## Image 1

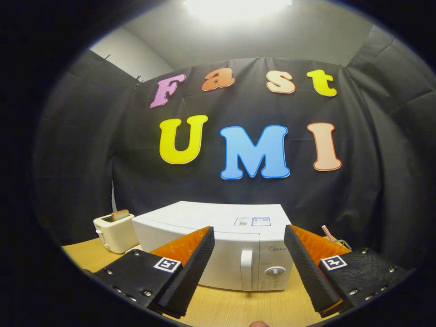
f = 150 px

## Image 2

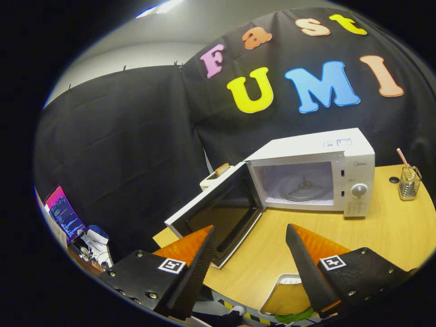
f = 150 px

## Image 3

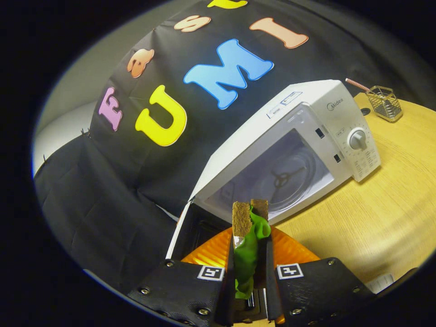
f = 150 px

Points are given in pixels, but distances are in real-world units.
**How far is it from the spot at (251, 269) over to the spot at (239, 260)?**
approximately 0.013 m

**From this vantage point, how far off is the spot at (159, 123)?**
approximately 0.721 m

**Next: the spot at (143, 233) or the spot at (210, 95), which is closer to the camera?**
the spot at (210, 95)

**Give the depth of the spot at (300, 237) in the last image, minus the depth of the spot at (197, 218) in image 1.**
-0.098 m

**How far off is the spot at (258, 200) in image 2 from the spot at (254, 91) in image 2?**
approximately 0.711 m

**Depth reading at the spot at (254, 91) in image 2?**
approximately 0.779 m

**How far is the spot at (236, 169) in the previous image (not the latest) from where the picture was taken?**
approximately 0.457 m

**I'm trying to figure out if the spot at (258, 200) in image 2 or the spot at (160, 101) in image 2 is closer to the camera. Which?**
the spot at (258, 200) in image 2

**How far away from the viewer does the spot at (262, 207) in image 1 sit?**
approximately 0.438 m

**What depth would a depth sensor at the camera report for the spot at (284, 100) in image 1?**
approximately 0.688 m

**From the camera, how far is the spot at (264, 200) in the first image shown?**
approximately 0.647 m

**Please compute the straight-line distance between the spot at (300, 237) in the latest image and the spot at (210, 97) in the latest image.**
approximately 0.676 m

